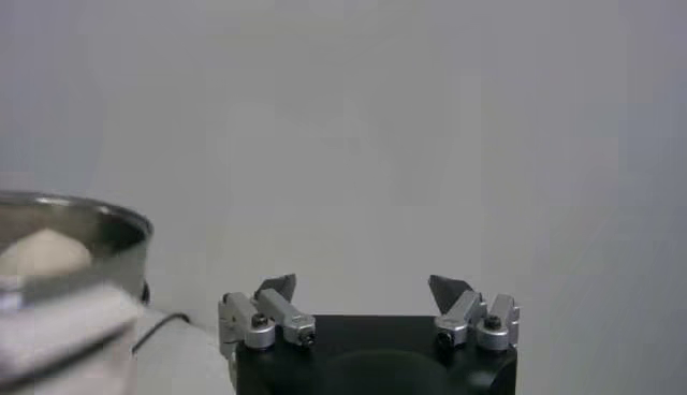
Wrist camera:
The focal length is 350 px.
Operator: Which one's nearer, the steamer at pixel [69, 249] or pixel [86, 60]? Tell me briefly.
Robot: It looks like the steamer at pixel [69, 249] is nearer.
Operator: nearer the camera? pixel [163, 50] or pixel [353, 243]
Tell me briefly.
Robot: Going with pixel [353, 243].
Operator: How far off is pixel [179, 46] from whoever took this picture? No need to be exact. Tell me briefly.
Robot: Pixel [179, 46] sits about 56 cm away.
